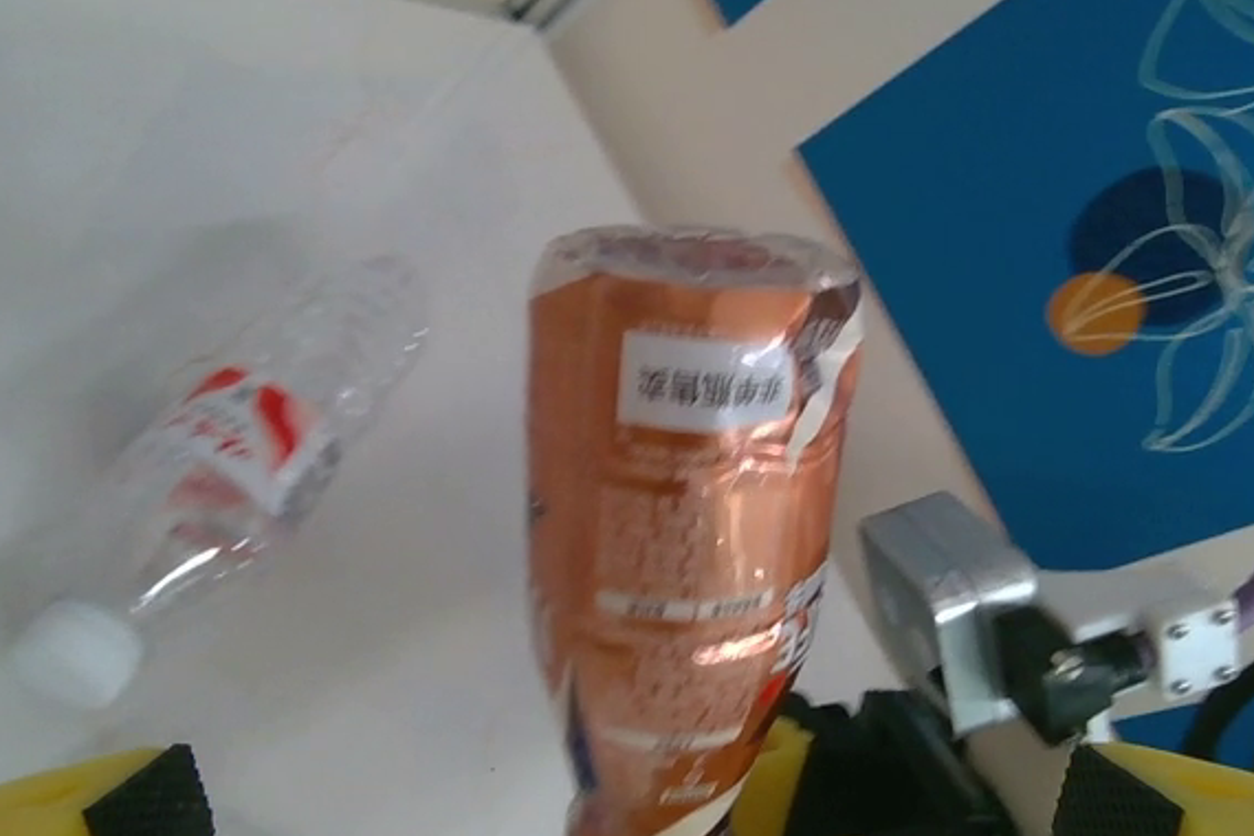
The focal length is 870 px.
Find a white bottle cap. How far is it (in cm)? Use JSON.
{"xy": [78, 654], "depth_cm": 24.9}
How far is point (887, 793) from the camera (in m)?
0.21
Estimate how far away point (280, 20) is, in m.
0.49
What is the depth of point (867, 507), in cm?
75.3
